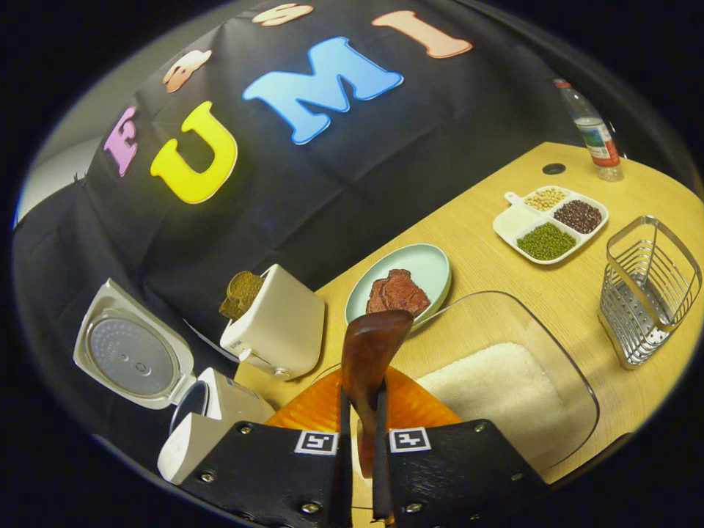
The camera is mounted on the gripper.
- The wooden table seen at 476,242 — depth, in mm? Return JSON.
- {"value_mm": 385}
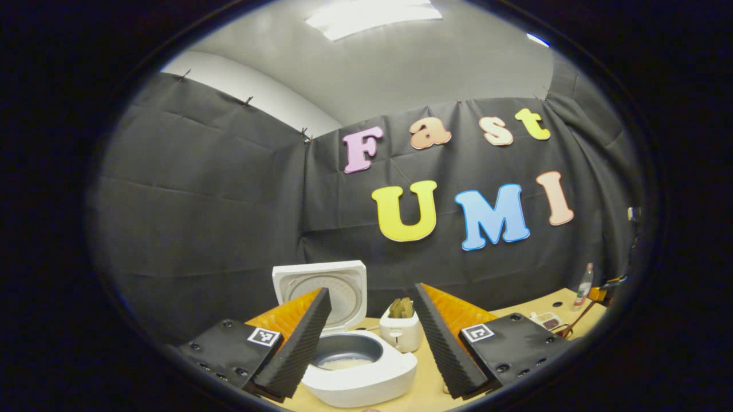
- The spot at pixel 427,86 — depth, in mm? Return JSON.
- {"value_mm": 1952}
